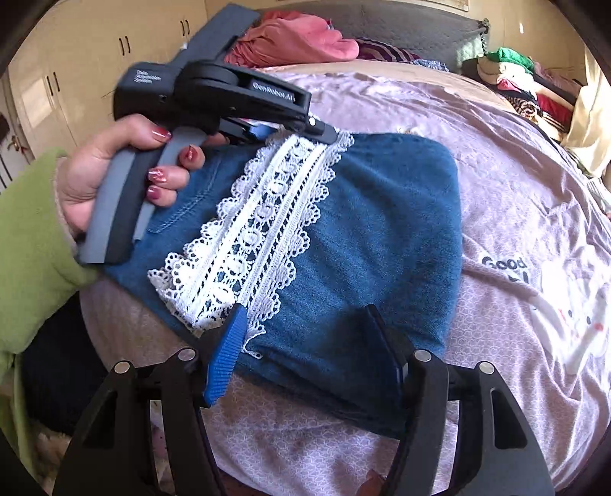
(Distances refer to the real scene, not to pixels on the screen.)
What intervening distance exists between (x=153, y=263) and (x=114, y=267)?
1.68 inches

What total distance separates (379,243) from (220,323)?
0.10 metres

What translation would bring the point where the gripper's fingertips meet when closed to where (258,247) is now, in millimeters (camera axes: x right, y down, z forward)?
(-26, -39, 1)

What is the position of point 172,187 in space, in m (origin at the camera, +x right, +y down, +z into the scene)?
(-0.088, -0.043, 0.137)

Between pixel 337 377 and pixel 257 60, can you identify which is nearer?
pixel 337 377

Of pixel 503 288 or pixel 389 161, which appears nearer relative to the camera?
pixel 503 288

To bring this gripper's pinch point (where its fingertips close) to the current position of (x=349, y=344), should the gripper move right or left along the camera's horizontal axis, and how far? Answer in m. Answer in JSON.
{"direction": "right", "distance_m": 0.020}

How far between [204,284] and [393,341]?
9.9 centimetres

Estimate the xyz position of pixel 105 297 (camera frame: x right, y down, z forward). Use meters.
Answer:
(-0.183, 0.043, 0.157)

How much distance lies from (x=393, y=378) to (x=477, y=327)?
68mm

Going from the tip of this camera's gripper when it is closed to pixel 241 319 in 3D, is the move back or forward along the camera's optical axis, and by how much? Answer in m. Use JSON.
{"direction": "back", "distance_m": 0.026}

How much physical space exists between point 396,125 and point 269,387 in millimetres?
315

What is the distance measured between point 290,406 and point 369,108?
370 mm

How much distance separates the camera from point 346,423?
0.09 metres

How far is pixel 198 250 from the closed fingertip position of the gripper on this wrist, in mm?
73

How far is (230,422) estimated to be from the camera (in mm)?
97

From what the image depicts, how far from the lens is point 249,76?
105 mm

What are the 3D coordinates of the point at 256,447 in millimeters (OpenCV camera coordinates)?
(-24, 103, 89)

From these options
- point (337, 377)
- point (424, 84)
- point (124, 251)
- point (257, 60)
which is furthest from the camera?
point (257, 60)

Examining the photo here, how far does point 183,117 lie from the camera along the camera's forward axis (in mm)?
114

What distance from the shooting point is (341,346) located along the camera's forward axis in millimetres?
101

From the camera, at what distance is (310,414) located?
0.304 feet

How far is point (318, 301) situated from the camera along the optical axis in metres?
0.12

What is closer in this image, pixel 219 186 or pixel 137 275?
pixel 137 275

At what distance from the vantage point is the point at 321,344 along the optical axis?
102 millimetres

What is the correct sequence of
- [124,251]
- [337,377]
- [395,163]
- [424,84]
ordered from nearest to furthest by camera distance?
[337,377] → [124,251] → [395,163] → [424,84]

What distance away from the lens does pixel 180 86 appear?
3.58 inches
